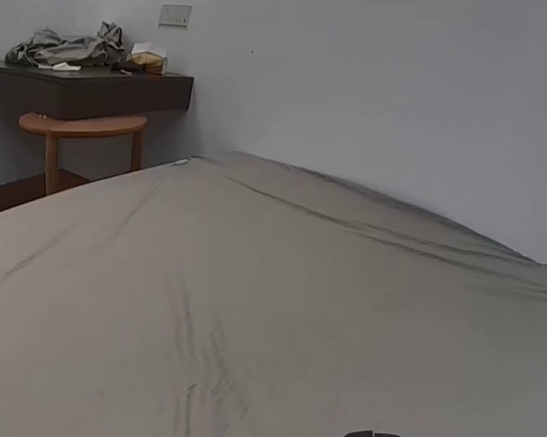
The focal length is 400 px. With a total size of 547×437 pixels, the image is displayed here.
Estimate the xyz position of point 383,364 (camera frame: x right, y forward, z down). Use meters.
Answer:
(0.160, 0.548, 0.218)

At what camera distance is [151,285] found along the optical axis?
0.65 meters

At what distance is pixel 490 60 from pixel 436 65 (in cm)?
17.5

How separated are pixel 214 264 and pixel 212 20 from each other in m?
1.18

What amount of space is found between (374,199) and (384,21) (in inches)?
23.75

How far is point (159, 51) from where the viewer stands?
4.967 ft

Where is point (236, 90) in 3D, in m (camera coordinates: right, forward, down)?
(-0.158, 1.523, -0.500)

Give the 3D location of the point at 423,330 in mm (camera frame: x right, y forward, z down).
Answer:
(261, 642, 198)

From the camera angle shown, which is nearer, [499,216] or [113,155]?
[499,216]

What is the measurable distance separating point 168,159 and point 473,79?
129.0cm

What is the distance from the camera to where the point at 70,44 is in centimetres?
147.0

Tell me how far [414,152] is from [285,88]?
1.716 feet

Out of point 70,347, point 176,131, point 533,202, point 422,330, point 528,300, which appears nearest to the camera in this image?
point 70,347

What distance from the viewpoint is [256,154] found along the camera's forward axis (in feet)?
5.07

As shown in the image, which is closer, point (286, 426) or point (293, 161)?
point (286, 426)

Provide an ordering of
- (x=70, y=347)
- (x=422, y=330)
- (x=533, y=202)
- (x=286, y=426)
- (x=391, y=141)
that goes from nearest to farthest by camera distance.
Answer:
(x=286, y=426)
(x=70, y=347)
(x=422, y=330)
(x=533, y=202)
(x=391, y=141)

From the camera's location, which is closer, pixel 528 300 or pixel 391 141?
pixel 528 300

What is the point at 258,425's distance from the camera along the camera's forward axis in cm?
41.9

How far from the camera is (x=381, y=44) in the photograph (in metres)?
1.21

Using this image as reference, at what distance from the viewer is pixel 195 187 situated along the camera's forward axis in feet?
3.64

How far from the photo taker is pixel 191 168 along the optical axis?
1263mm

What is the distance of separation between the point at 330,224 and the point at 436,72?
2.023ft

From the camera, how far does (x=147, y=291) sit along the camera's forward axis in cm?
63.0
